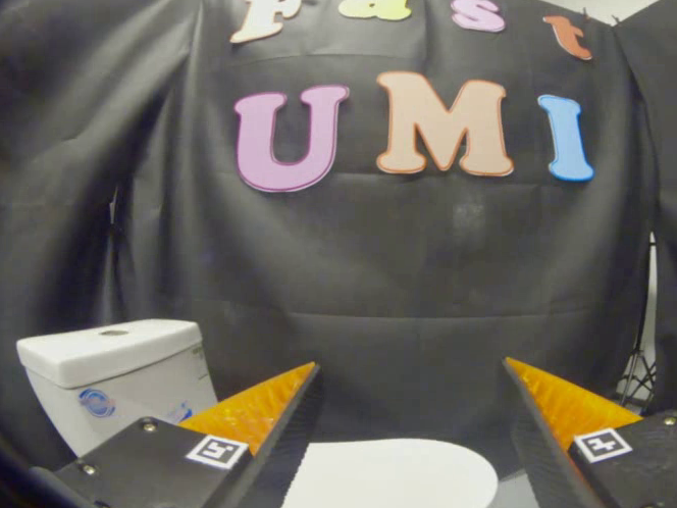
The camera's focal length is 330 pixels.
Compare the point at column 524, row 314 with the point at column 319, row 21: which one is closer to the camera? the point at column 524, row 314
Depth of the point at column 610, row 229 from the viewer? approximately 73.1 centimetres
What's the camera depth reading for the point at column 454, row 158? approximately 77.1 centimetres
